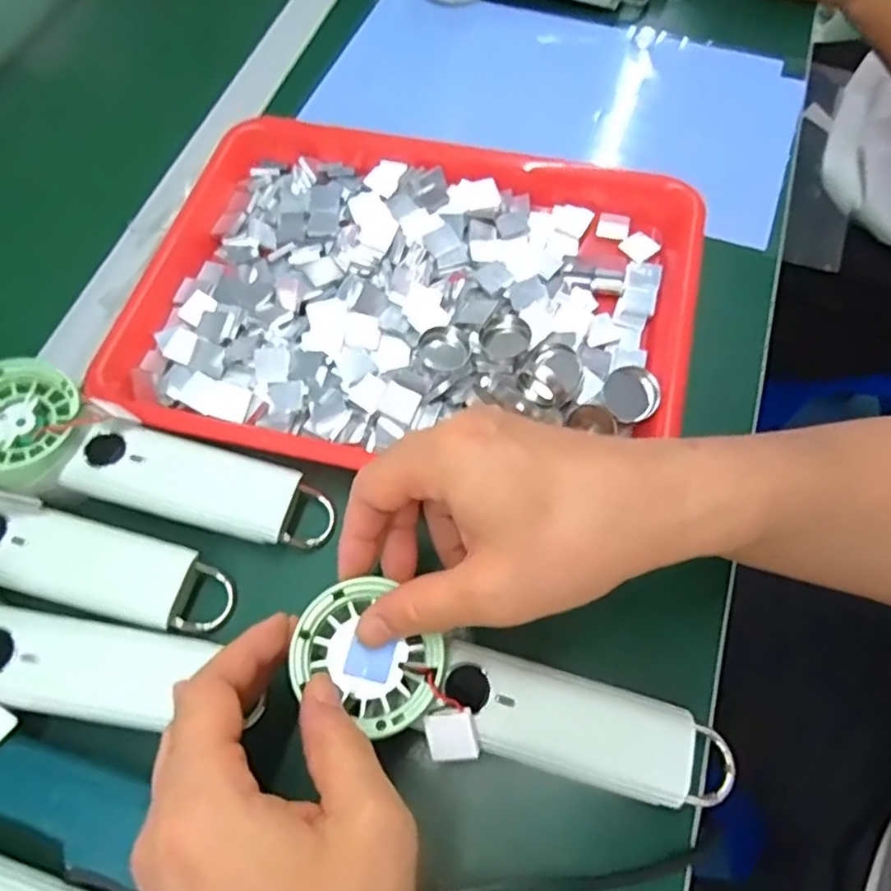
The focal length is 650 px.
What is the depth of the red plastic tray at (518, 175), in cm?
40.8
